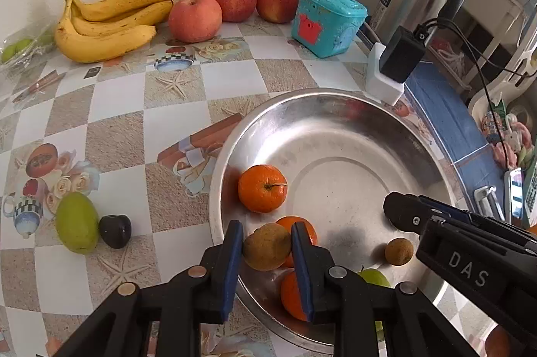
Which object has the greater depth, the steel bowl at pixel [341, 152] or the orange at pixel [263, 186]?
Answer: the steel bowl
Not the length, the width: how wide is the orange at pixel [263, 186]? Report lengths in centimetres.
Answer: 3.6 cm
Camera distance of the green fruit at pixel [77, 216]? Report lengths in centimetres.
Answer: 12.8 cm
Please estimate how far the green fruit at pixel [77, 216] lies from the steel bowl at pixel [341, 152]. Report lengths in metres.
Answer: 0.242 m
